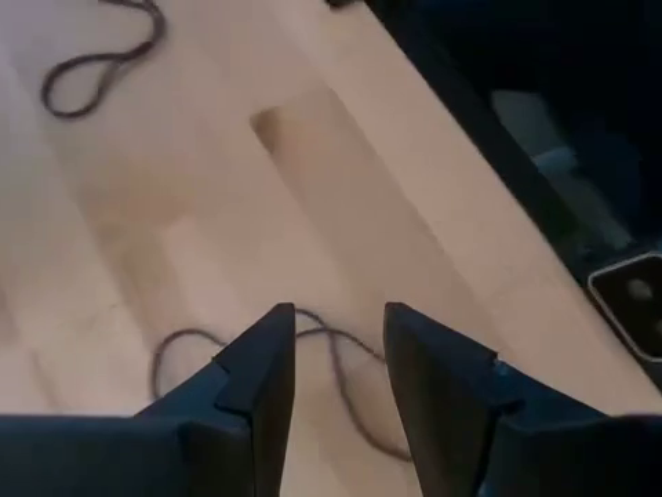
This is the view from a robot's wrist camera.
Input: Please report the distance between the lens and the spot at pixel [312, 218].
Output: 217 millimeters
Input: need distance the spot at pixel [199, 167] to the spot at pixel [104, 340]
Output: 94 millimeters
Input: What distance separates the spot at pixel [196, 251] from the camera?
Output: 209 millimeters
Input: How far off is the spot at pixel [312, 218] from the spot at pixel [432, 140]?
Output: 74 millimeters
